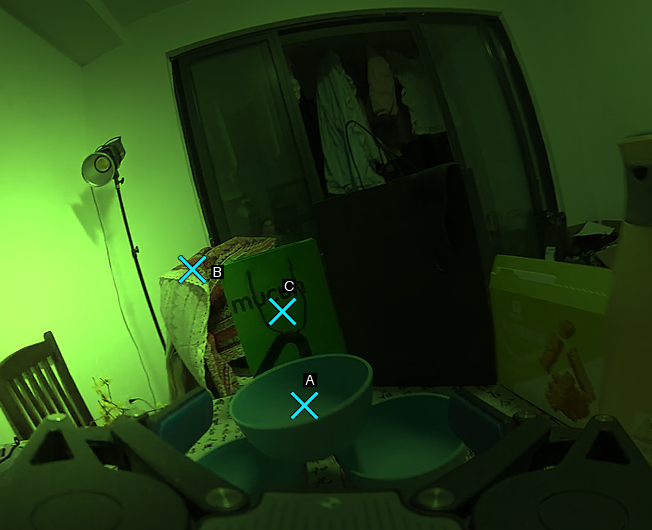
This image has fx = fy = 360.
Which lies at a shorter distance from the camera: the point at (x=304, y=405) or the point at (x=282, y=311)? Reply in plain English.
Pretty sure it's the point at (x=304, y=405).
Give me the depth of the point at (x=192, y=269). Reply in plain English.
About 117.4cm.
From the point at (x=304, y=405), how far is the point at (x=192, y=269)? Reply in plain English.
About 89.0cm.
